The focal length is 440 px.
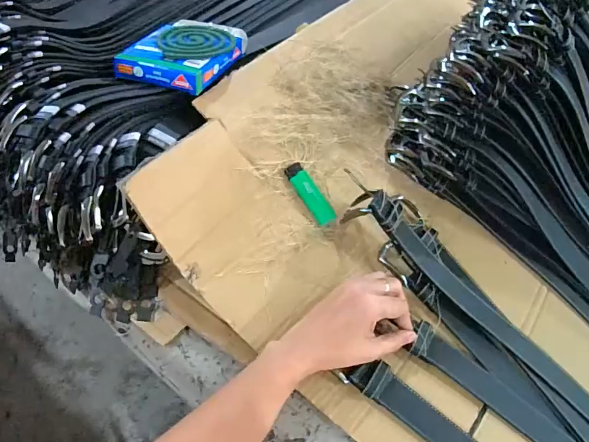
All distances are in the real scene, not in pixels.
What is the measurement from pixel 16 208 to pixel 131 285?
15.7 cm

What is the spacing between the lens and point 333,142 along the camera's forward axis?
552 millimetres

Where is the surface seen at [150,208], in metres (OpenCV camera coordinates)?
(-0.136, -0.013, 0.406)

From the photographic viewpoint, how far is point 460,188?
0.53 m

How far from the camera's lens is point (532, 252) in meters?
0.52

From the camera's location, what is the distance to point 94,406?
1090 mm

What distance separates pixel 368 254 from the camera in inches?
19.73

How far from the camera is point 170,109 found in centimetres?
49.4

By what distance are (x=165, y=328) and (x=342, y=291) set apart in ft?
0.61

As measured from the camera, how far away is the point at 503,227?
0.53m

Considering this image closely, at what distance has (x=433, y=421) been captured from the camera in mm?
407

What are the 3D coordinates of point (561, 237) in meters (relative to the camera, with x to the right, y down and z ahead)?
(0.355, 0.010, 0.505)

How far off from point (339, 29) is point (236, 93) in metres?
0.24

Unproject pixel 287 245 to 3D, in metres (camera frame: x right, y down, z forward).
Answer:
(-0.008, 0.026, 0.478)

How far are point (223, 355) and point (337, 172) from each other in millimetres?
254

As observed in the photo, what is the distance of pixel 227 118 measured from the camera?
0.51 metres
